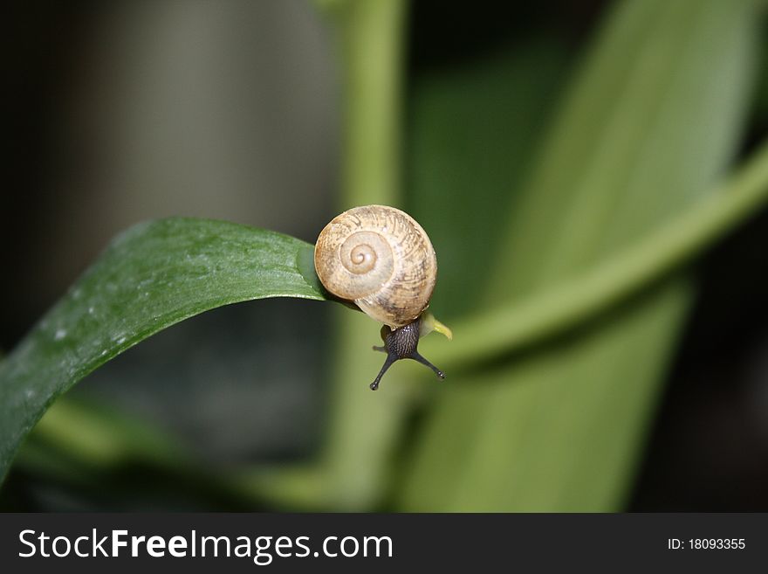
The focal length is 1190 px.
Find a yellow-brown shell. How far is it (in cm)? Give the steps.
Location: (378, 263)
Edge pixels: (329, 223), (428, 303)
Size in pixels = √((428 − 329)² + (303 − 223)²) = 127 px
Physical size ≈ 1.5 cm
Distance from the camera = focal length × physical size ÷ size in pixels = 1190 × 1.5 ÷ 127 = 14.1 cm
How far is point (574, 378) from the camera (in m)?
0.196
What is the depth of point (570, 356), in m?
0.197
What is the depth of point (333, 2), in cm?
16.6
